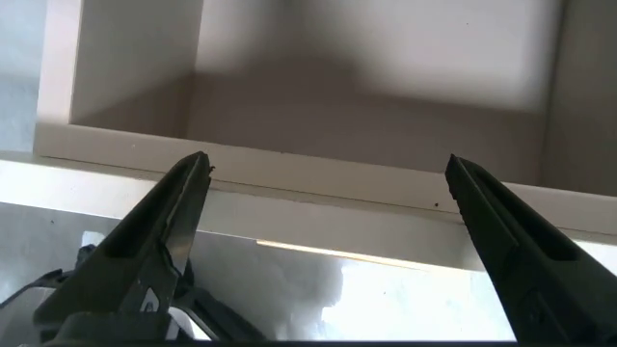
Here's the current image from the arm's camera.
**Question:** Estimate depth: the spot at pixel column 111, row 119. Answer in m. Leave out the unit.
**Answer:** 0.20

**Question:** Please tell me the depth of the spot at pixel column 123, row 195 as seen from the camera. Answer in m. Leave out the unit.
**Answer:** 0.14

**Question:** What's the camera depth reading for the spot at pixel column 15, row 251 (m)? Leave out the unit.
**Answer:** 0.68

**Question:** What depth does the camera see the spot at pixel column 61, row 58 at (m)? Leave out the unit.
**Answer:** 0.16

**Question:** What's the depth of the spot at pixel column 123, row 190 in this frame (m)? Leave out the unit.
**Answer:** 0.14

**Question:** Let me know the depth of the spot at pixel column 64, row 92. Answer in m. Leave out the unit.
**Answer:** 0.16

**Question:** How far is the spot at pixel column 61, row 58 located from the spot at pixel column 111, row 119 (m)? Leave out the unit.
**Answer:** 0.04

